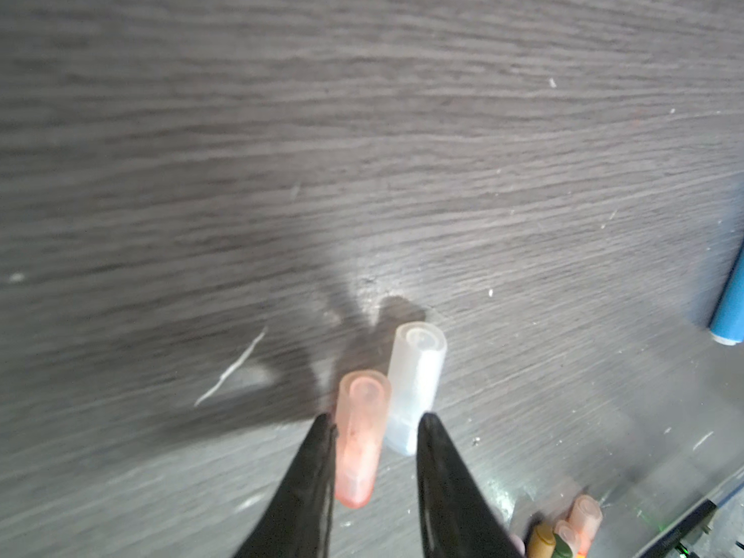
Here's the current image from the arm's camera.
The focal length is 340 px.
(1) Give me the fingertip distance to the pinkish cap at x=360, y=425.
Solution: 0.5 centimeters
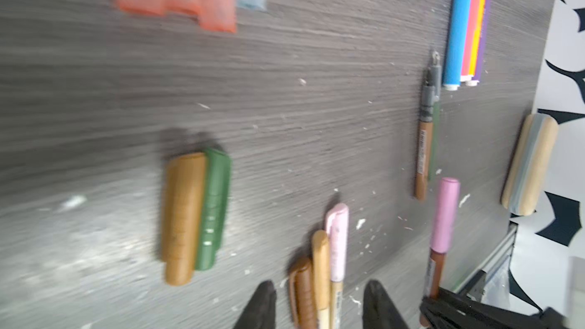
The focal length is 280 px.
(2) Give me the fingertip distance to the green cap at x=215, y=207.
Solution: 6.9 centimeters
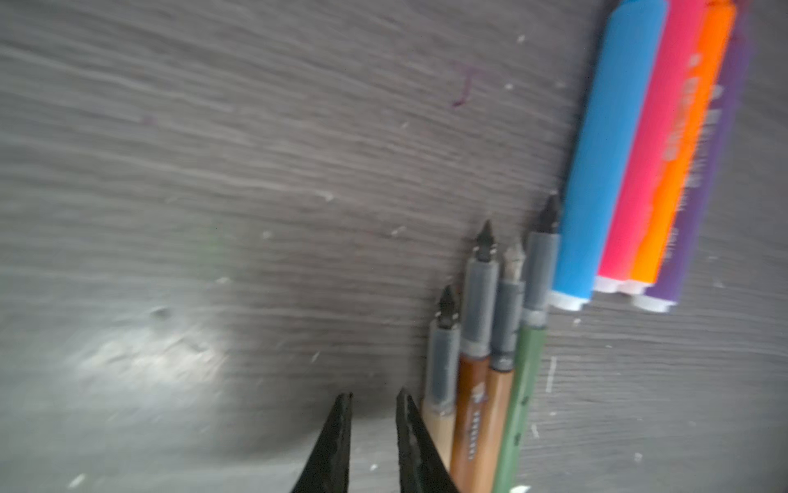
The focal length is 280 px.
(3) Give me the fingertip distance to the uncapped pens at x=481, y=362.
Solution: 4.0 centimeters
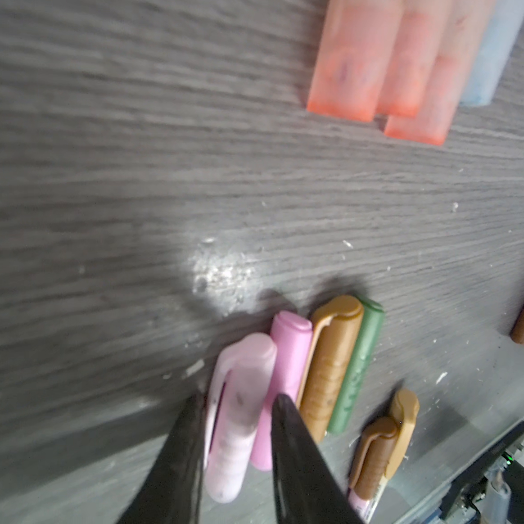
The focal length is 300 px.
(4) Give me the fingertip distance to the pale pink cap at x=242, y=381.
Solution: 1.5 centimeters
